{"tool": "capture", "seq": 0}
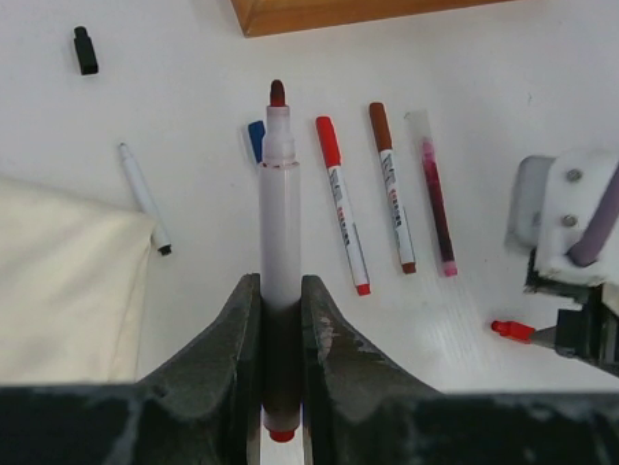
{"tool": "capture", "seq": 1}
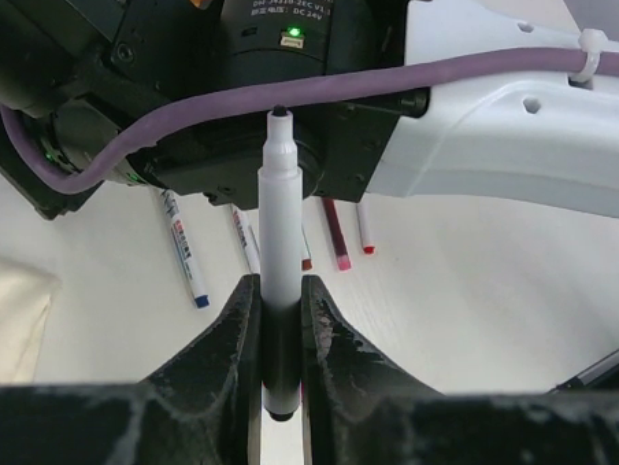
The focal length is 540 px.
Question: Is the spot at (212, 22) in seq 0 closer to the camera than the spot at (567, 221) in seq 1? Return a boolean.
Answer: true

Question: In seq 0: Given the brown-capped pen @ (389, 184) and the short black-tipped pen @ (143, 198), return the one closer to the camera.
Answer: short black-tipped pen

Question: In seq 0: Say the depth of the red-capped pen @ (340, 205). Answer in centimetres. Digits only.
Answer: 40.1

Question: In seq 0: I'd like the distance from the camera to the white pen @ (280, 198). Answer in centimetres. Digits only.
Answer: 10.9

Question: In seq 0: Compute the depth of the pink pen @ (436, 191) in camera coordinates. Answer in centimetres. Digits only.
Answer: 43.4

